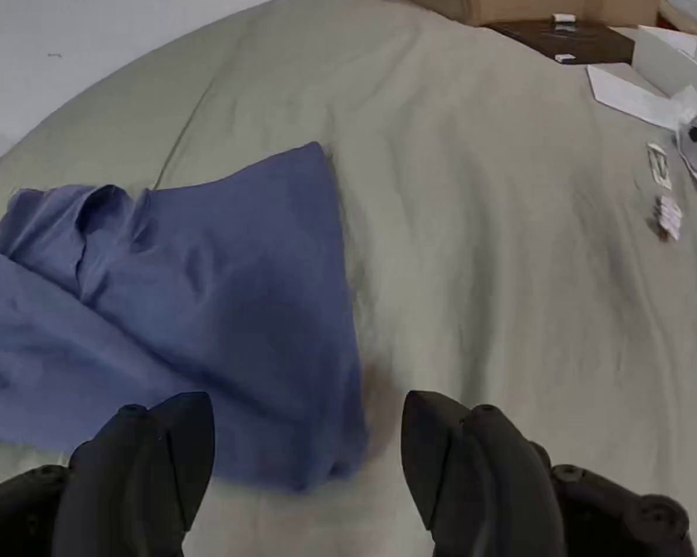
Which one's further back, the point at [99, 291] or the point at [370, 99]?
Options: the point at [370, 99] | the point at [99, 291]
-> the point at [370, 99]
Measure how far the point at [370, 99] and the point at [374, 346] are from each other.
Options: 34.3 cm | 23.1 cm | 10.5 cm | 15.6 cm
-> 23.1 cm
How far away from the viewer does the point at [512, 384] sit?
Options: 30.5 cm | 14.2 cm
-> 14.2 cm
